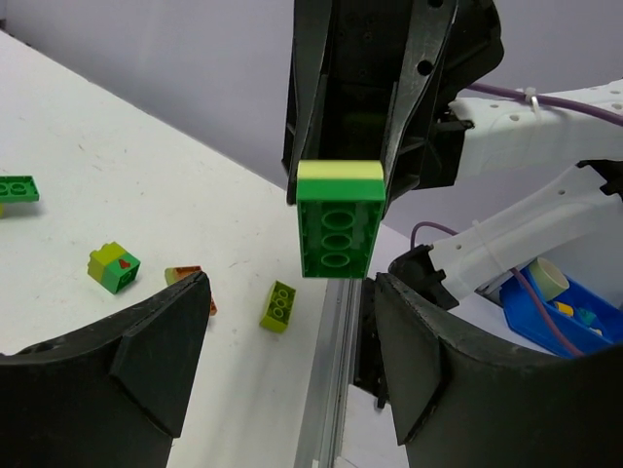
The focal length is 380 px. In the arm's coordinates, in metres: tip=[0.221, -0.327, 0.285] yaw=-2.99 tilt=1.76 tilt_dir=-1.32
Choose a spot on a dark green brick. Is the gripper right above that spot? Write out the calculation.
Dark green brick: pixel (339, 226)
Spot straight below the gripper: below the image
Offset right in the image ~ 0.010 m
Offset up in the image ~ 0.015 m
Image right, in the arm's axes = (cos(yaw), sin(yaw)) = (cos(-2.99), sin(-2.99)) = (-0.989, -0.151)
Image up, in the arm's axes = (-sin(yaw), cos(yaw)) = (0.151, -0.989)
Move = offset right * image right + offset up * image up = 0.010 * (-0.989, -0.151) + 0.015 * (0.151, -0.989) = (-0.008, -0.016) m
Target = tip + move = (0.221, -0.327) + (-0.008, -0.016) = (0.213, -0.343) m
Distance to move = sqrt((-0.008)**2 + (-0.016)**2) = 0.018 m
Lined up (within 0.02 m)? 0.018 < 0.02, so yes
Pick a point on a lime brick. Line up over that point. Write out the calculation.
Lime brick: pixel (280, 305)
Spot straight below the gripper: below the image
Offset right in the image ~ 0.103 m
Offset up in the image ~ 0.226 m
Image right, in the arm's axes = (cos(yaw), sin(yaw)) = (cos(-2.99), sin(-2.99)) = (-0.989, -0.151)
Image up, in the arm's axes = (-sin(yaw), cos(yaw)) = (0.151, -0.989)
Move = offset right * image right + offset up * image up = 0.103 * (-0.989, -0.151) + 0.226 * (0.151, -0.989) = (-0.068, -0.239) m
Target = tip + move = (0.221, -0.327) + (-0.068, -0.239) = (0.153, -0.566) m
Distance to move = sqrt((-0.068)**2 + (-0.239)**2) = 0.248 m
Lined up before the move (within 0.02 m)? 0.248 >= 0.02, so no
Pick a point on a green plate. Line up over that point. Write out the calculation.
Green plate: pixel (18, 188)
Spot straight below the gripper: below the image
Offset right in the image ~ -0.222 m
Offset up in the image ~ 0.245 m
Image right, in the arm's axes = (cos(yaw), sin(yaw)) = (cos(-2.99), sin(-2.99)) = (-0.989, -0.151)
Image up, in the arm's axes = (-sin(yaw), cos(yaw)) = (0.151, -0.989)
Move = offset right * image right + offset up * image up = -0.222 * (-0.989, -0.151) + 0.245 * (0.151, -0.989) = (0.257, -0.209) m
Target = tip + move = (0.221, -0.327) + (0.257, -0.209) = (0.478, -0.536) m
Distance to move = sqrt(0.257**2 + (-0.209)**2) = 0.331 m
Lined up before the move (within 0.02 m)? 0.331 >= 0.02, so no
